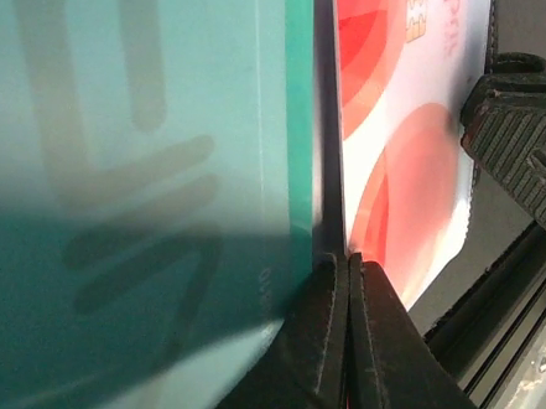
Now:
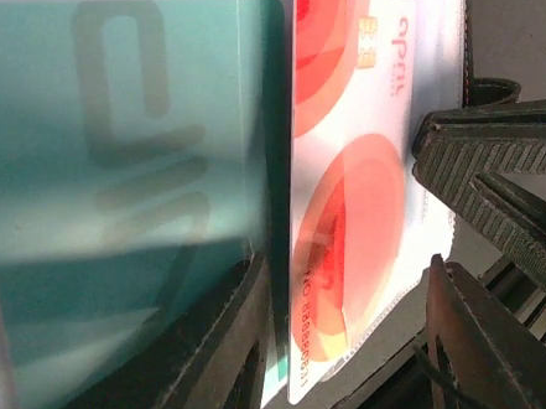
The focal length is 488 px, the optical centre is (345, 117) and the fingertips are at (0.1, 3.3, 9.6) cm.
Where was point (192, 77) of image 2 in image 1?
[198, 71]
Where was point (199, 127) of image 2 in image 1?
[210, 136]
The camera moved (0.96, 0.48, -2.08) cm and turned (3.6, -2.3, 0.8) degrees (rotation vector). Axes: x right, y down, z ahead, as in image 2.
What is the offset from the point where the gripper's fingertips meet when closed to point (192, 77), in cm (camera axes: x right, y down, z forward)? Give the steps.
Match in image 1: (198, 71)
Lens distortion: small
Without the rotation = (198, 71) rotated by (-3.6, 2.3, -0.8) degrees = (219, 104)
Shift in x = 219 − 192 = 27 px
Pixels from centre = 219 − 345 = -126 px
Depth = (focal length × move right − pixels from centre × move ahead) ÷ shift = (488 × 0.96 − (-126) × (-2.08)) ÷ 27 = (468.48 − 262.08) ÷ 27 = 206.4 ÷ 27 = 7.6 cm
Right of the camera = (x − centre x) × depth ÷ focal length = (192 − 345) × 7.6 ÷ 488 = -2.4 cm
Down from the camera = (y − centre y) × depth ÷ focal length = (77 − 117) × 7.6 ÷ 488 = -0.6 cm
From the fingertips = (right, down, depth) − fingertips = (-2.4, -0.6, 7.6) − (0.1, 3.3, 9.6) = (-2.5, -3.9, -2.0) cm
Would the fingertips close on that exact spot? no
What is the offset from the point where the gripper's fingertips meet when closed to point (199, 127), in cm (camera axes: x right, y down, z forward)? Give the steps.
Match in image 1: (210, 136)
Lens distortion: small
Without the rotation = (210, 136) rotated by (-3.6, 2.3, -0.8) degrees = (231, 168)
Shift in y = 168 − 127 = 41 px
Pixels from centre = 168 − 117 = 51 px
Depth = (focal length × move down − pixels from centre × move ahead) ÷ shift = (488 × 0.48 − 51 × (-2.08)) ÷ 41 = (234.24 − (-106.08)) ÷ 41 = 340.32 ÷ 41 = 8.3 cm
Right of the camera = (x − centre x) × depth ÷ focal length = (199 − 345) × 8.3 ÷ 488 = -2.5 cm
Down from the camera = (y − centre y) × depth ÷ focal length = (127 − 117) × 8.3 ÷ 488 = 0.2 cm
From the fingertips = (right, down, depth) − fingertips = (-2.5, 0.2, 8.3) − (0.1, 3.3, 9.6) = (-2.6, -3.1, -1.3) cm
Would the fingertips close on that exact spot? no
